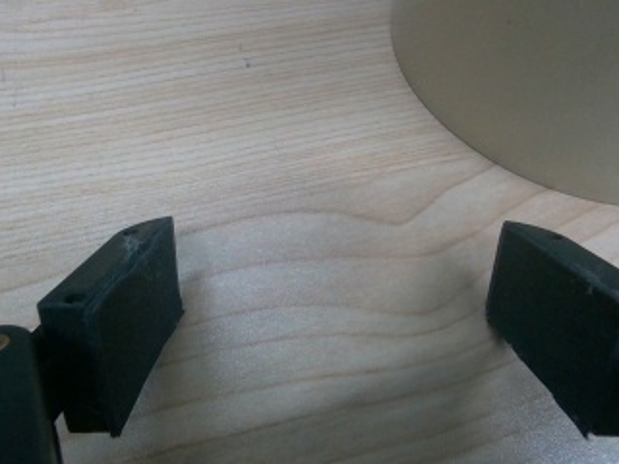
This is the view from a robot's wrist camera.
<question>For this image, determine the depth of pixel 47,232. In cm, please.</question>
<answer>Around 13.8 cm</answer>
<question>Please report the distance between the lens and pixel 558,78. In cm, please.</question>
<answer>Around 12.8 cm</answer>
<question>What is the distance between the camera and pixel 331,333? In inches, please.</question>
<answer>Around 5.1 in</answer>
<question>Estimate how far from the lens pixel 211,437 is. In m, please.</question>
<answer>Around 0.115 m</answer>
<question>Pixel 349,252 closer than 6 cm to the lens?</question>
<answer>Nope</answer>
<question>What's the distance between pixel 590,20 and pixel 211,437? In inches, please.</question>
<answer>Around 6.0 in</answer>
